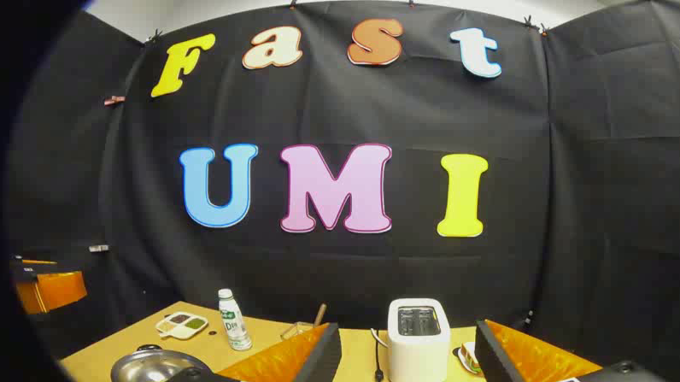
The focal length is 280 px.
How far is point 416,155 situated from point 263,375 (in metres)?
0.871

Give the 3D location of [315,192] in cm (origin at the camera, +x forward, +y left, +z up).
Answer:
(91.6, 8.3, -0.6)

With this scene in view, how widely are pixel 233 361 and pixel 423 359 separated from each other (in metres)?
0.498

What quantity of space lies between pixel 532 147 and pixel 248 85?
1.116 meters

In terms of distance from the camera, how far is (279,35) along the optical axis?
96.3 centimetres

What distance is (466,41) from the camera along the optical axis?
87.8 centimetres

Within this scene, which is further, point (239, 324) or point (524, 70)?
point (524, 70)

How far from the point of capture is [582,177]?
65.3cm

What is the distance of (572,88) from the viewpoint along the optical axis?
2.255ft

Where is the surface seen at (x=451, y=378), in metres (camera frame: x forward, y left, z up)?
(0.432, -0.214, -0.469)

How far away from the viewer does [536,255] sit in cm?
80.0

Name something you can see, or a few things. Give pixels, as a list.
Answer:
- pot [153,371]

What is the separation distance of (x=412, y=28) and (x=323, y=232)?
3.140 ft

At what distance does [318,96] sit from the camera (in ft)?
3.036

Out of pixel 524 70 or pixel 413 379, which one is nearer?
pixel 413 379

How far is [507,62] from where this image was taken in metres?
0.851

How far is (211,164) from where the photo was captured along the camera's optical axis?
94.8 centimetres
